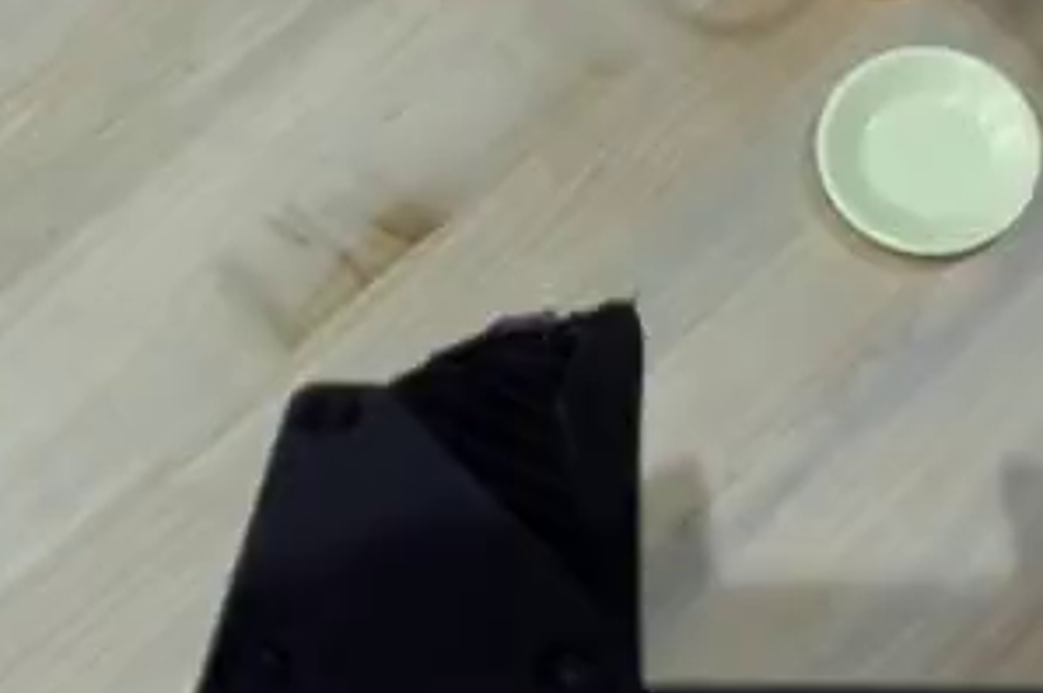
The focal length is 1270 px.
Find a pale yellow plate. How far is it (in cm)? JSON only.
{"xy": [929, 134], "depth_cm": 46.2}
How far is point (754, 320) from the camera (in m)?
0.45
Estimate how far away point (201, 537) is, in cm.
43.7
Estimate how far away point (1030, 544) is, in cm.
42.2
